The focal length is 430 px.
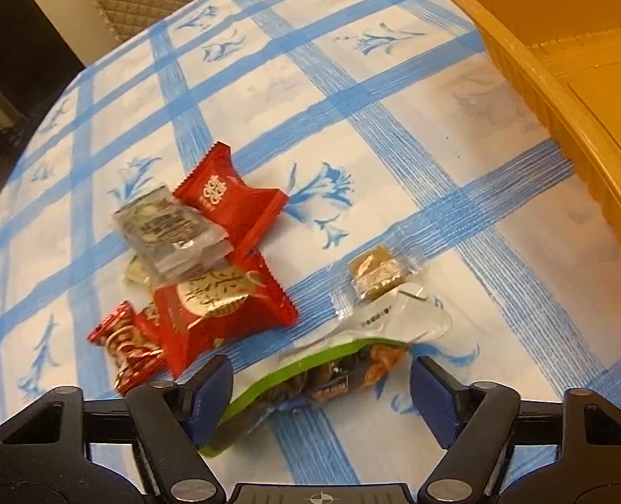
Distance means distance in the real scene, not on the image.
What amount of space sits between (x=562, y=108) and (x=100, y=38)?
1.404m

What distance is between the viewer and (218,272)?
20.9 cm

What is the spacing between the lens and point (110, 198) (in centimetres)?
32.2

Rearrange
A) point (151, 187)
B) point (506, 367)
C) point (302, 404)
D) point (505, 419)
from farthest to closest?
point (151, 187) → point (302, 404) → point (506, 367) → point (505, 419)

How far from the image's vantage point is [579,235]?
0.181 meters

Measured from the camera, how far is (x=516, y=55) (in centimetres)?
16.7

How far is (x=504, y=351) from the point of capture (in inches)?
6.62

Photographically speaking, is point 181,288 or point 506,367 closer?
point 506,367

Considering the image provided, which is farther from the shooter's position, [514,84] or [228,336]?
[514,84]

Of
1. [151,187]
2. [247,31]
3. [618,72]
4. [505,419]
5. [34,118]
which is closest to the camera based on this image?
[505,419]

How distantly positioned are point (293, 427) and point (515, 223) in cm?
14.2

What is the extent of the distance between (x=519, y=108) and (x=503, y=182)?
0.061 metres

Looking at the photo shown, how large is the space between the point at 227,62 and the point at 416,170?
0.233m

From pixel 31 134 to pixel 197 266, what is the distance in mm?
2859

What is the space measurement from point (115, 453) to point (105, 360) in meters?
0.068

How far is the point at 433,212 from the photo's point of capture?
8.49 inches

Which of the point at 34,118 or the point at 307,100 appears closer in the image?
the point at 307,100

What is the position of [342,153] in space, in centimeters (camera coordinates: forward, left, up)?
(25.9, -1.9, 5.9)

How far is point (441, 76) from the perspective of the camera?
27.0 centimetres

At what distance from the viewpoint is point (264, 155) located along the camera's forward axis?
0.923ft

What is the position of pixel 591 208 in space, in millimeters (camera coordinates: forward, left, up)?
(186, -140, 23)

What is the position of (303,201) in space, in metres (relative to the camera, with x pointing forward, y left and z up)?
(0.249, 0.004, 0.029)

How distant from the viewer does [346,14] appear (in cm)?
35.5
